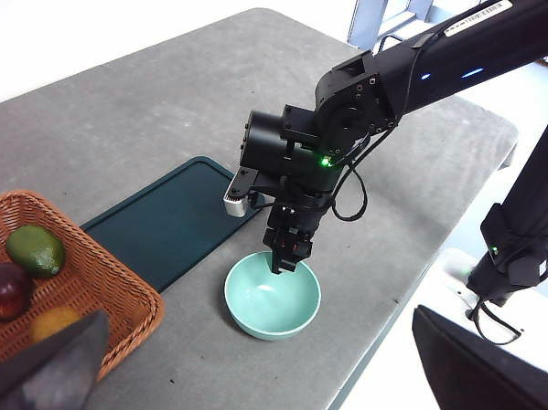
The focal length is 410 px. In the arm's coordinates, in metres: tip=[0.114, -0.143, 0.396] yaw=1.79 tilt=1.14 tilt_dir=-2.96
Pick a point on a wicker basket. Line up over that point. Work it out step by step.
Wicker basket: at (119, 284)
Where the gripper would land: below the picture
Error right in the picture: about -0.152 m
Error up in the picture: about 0.233 m
Picture right, in the arm's axes = (cos(yaw), sin(yaw)) = (cos(1.79), sin(1.79)) = (-0.217, 0.976)
Picture up, in the arm's axes = (-sin(yaw), cos(yaw)) = (-0.976, -0.217)
Move = error right * picture right + error up * picture up = -0.152 * (-0.217, 0.976) + 0.233 * (-0.976, -0.217) = (-0.194, -0.199) m
Goal = tip + move = (0.114, -0.143) + (-0.194, -0.199) = (-0.080, -0.342) m
Length of the move = sqrt((-0.194)^2 + (-0.199)^2) = 0.278 m
Lined up to begin with (within 0.02 m)? 0.278 >= 0.02, so no
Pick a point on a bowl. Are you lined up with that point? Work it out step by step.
Bowl: at (273, 296)
Where the gripper would land: below the picture
Error right in the picture: about 0.039 m
Error up in the picture: about 0.256 m
Picture right, in the arm's axes = (cos(yaw), sin(yaw)) = (cos(1.79), sin(1.79)) = (-0.217, 0.976)
Picture up, in the arm's axes = (-sin(yaw), cos(yaw)) = (-0.976, -0.217)
Move = error right * picture right + error up * picture up = 0.039 * (-0.217, 0.976) + 0.256 * (-0.976, -0.217) = (-0.258, -0.017) m
Goal = tip + move = (0.114, -0.143) + (-0.258, -0.017) = (-0.144, -0.160) m
Length of the move = sqrt((-0.258)^2 + (-0.017)^2) = 0.259 m
Lined up (within 0.02 m)? 0.259 >= 0.02, so no
